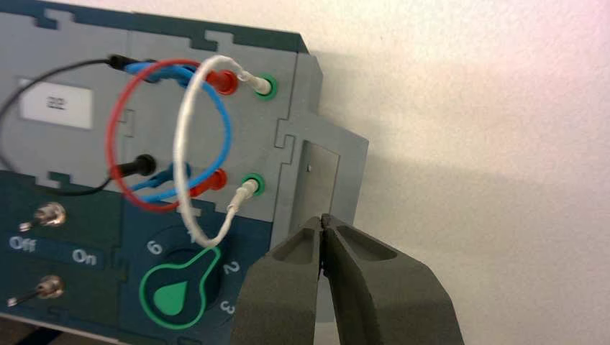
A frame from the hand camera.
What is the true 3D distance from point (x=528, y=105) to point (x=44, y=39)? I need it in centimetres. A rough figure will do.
34 centimetres
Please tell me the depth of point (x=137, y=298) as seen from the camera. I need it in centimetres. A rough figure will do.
21 centimetres
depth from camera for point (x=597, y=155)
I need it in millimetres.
241 millimetres
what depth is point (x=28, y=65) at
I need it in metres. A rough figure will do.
0.19 metres
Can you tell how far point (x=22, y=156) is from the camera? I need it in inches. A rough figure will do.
8 inches
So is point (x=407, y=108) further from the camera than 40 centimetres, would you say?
no
